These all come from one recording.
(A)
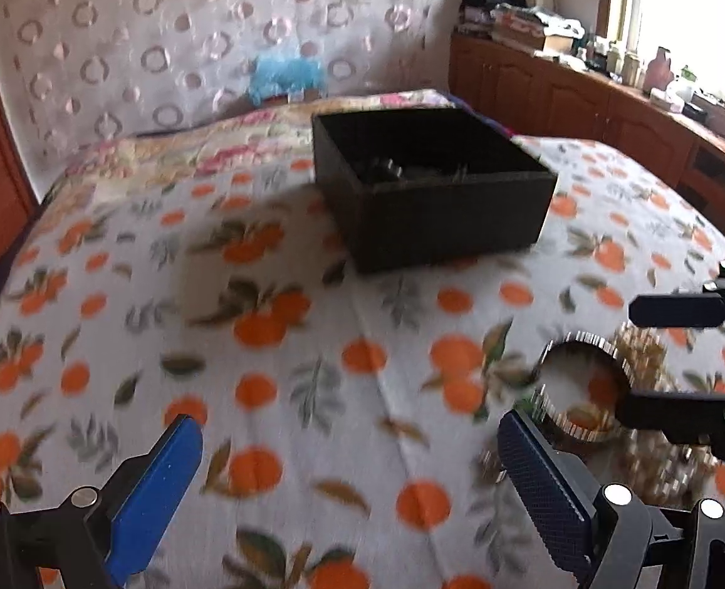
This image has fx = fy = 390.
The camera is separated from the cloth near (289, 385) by 0.17 metres.
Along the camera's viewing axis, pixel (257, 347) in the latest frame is 0.18 metres out.
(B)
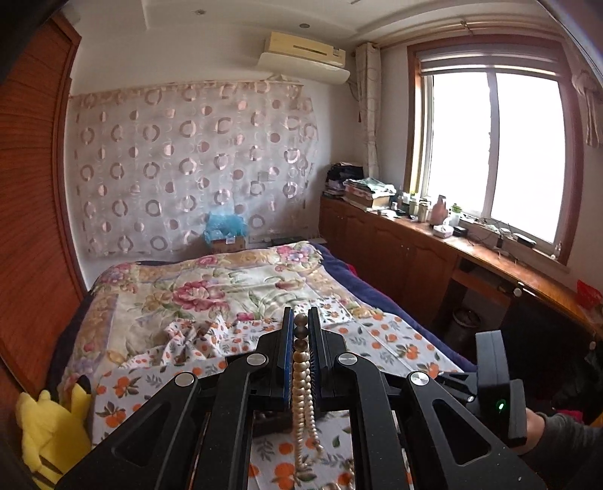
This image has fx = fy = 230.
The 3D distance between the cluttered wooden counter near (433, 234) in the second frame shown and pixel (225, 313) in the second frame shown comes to 1.30 metres.
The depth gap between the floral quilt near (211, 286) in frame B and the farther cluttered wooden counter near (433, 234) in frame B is 0.21 metres.
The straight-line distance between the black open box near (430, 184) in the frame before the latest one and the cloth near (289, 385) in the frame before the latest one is 0.12 metres.
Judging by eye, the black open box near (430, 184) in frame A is 0.18 metres from the camera.
